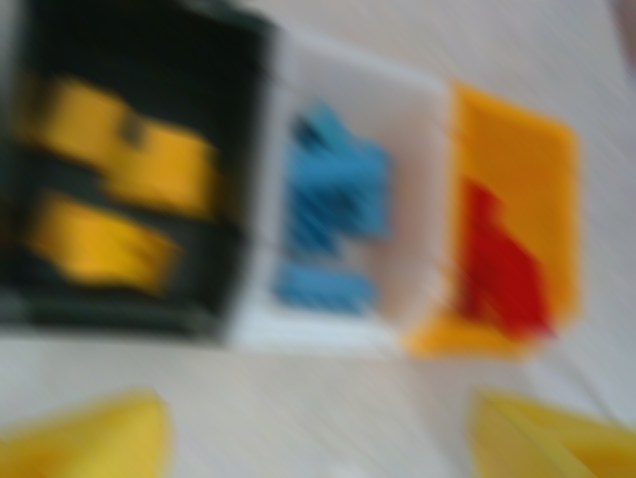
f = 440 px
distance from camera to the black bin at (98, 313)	22 cm
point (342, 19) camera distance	35 cm
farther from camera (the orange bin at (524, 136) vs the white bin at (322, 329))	The orange bin
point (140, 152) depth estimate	24 cm
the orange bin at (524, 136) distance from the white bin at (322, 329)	21 cm
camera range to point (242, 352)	29 cm
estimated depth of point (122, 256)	23 cm
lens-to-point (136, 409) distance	8 cm
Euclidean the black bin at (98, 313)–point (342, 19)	28 cm
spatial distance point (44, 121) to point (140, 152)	6 cm
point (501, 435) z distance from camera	8 cm
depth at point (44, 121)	24 cm
